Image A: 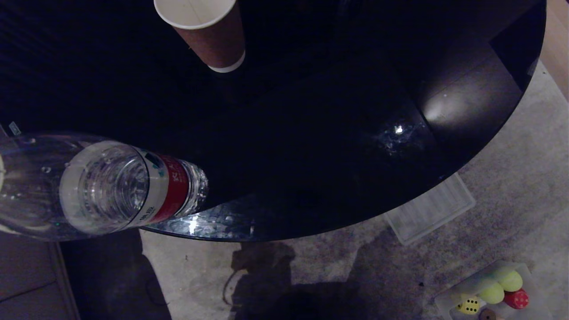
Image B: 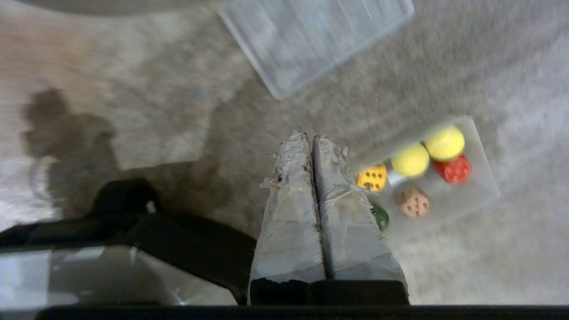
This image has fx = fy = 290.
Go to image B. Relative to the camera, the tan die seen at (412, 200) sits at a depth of 21.9 inches.
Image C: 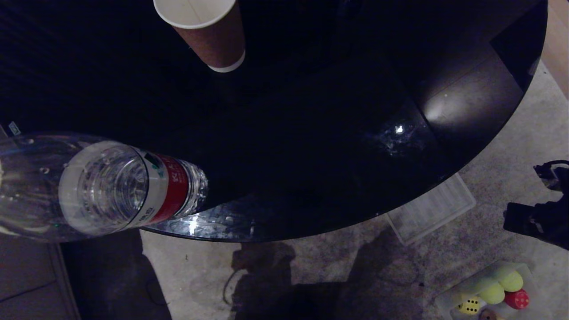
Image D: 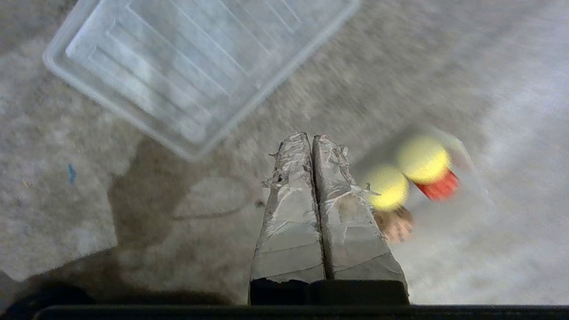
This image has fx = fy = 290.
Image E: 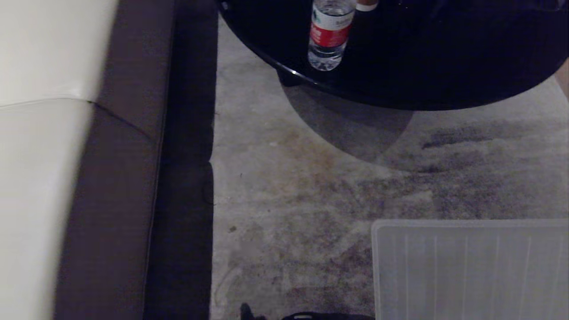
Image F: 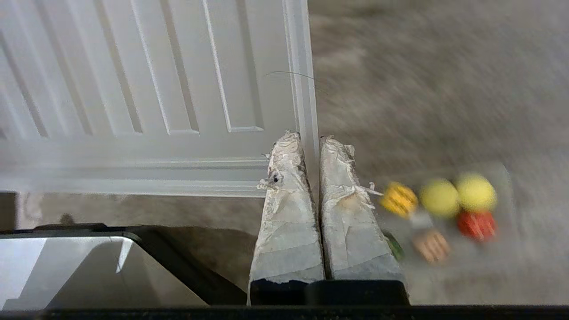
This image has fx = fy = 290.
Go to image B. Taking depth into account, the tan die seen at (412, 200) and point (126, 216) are 19.7 inches apart.
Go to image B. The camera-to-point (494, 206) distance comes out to 24.3 inches.
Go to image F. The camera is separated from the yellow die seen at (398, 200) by 21.5 inches.
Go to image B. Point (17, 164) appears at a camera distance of 23.6 inches.
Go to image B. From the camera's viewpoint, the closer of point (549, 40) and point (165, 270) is point (165, 270).
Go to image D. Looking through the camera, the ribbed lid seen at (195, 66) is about 12.6 inches away.
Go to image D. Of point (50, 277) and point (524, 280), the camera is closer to point (50, 277).
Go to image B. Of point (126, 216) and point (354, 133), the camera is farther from point (354, 133).
